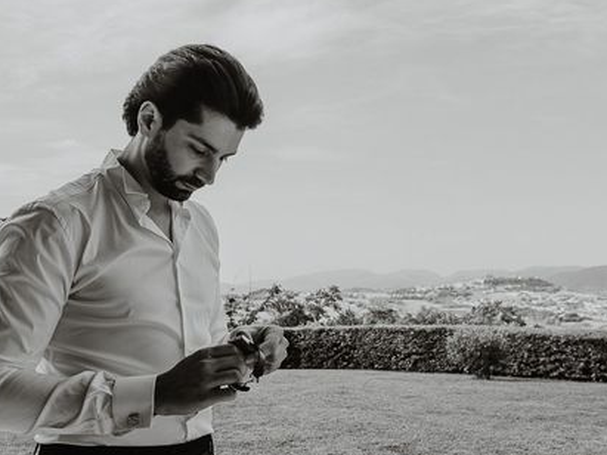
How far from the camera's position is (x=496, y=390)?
563 inches

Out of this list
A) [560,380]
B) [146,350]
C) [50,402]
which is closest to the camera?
[50,402]

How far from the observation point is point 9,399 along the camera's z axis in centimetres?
149

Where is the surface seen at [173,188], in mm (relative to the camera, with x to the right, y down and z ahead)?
(-326, -98, 1964)

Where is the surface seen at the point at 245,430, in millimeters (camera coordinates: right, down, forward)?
(-733, 2596, 9879)

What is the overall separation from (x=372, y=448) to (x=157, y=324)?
7.40 meters

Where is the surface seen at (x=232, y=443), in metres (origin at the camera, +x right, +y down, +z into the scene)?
(-0.82, 2.52, 8.99)

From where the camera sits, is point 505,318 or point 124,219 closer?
point 124,219

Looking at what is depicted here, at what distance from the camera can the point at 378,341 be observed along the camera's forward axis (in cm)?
1957

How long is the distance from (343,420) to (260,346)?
931cm

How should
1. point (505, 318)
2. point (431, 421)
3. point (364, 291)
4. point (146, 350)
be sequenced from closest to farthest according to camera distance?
point (146, 350), point (431, 421), point (505, 318), point (364, 291)

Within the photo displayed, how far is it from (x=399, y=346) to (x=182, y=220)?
17614mm

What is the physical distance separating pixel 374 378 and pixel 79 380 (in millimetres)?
15452

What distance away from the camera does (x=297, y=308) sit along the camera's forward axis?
22.1 m

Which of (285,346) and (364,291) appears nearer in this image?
(285,346)

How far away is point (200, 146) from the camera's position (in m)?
1.93

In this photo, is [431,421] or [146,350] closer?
[146,350]

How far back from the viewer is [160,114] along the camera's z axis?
1924mm

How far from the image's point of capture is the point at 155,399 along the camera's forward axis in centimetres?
154

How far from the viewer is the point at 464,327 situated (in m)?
18.2

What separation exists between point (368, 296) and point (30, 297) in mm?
22225

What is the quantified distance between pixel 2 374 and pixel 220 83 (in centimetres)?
84

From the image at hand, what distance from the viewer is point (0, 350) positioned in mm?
1544
